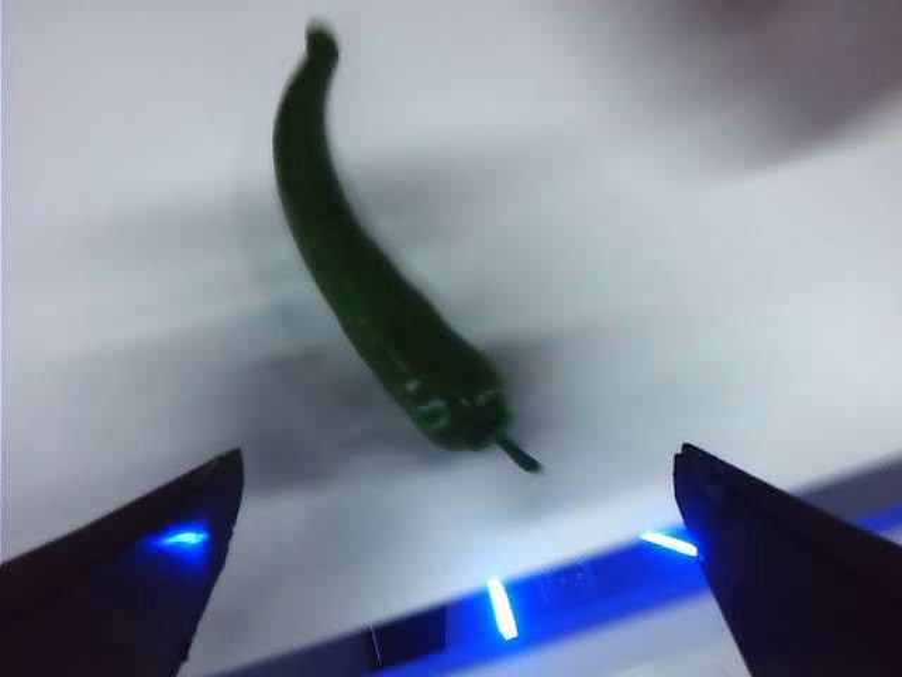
Tell me the sideways offset of the cucumber located at [374, 289] relative to the end effector. 2.8 centimeters to the left
Give the depth of the cucumber located at [374, 289] relative to the camera. Approx. 20.1 centimeters
According to the camera on the gripper, do we move up or down to point at the cucumber located at [374, 289]? Up
